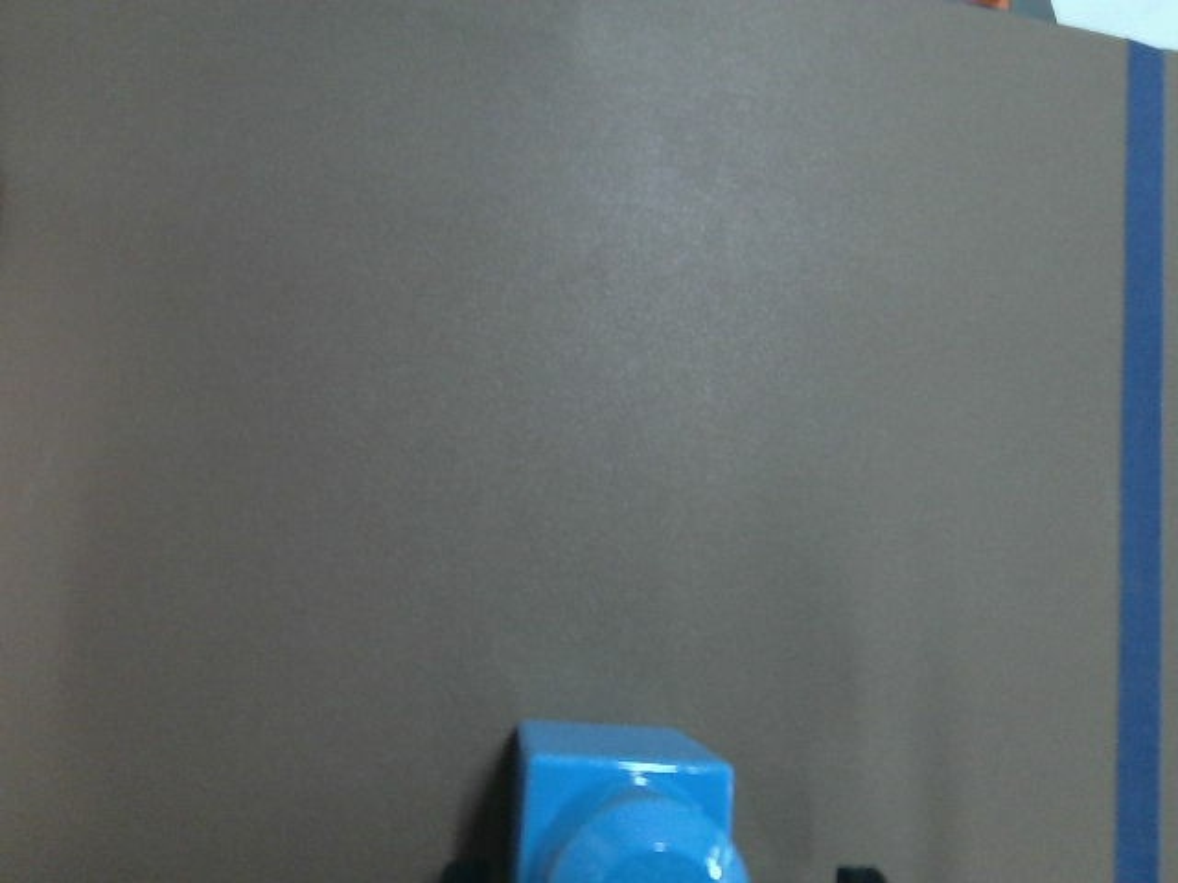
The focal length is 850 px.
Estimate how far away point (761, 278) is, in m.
0.19
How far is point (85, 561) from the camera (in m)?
0.15
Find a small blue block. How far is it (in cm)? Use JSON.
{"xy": [623, 804], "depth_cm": 12.1}
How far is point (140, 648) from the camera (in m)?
0.15
